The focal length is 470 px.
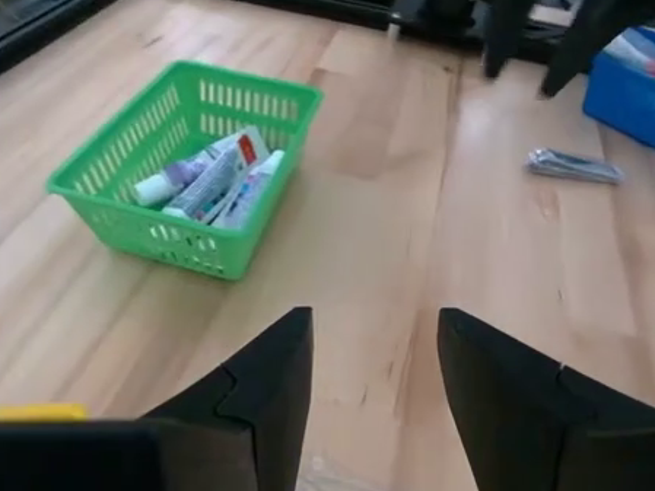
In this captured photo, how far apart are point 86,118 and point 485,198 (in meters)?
0.322

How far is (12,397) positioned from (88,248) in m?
0.097

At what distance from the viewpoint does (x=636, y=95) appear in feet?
1.345

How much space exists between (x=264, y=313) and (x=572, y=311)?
0.190 metres

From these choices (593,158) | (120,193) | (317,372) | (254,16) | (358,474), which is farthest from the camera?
(254,16)

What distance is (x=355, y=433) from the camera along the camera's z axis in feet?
0.749

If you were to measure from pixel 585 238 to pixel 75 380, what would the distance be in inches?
13.28

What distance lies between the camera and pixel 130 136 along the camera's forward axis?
0.997 ft

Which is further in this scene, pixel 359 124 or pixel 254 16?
pixel 254 16

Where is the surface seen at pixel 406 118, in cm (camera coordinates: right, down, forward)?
(7.0, -11.4, 42.3)

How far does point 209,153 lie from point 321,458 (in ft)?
0.696

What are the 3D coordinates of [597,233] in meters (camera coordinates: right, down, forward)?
(0.198, -0.009, 0.342)

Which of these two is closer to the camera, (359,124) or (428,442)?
(428,442)

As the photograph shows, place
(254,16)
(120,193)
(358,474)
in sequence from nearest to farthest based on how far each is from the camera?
(358,474) < (120,193) < (254,16)

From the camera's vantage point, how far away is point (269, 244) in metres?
0.307

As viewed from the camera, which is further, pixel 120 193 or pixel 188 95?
pixel 188 95

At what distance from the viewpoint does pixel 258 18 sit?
0.534 m

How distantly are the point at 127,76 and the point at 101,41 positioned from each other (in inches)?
2.94

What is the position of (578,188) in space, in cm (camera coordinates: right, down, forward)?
(20.2, -4.6, 37.6)

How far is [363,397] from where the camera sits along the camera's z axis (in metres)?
0.242

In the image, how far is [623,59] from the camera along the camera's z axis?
409 millimetres

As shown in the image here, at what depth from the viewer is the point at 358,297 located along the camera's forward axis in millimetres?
285

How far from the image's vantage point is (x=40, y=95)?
39.8cm
